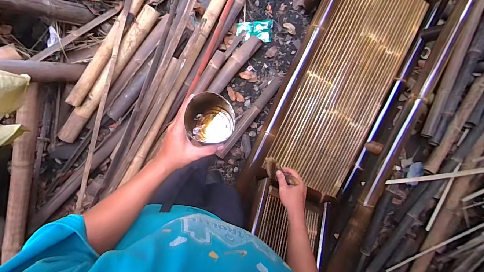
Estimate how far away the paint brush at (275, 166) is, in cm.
75.8
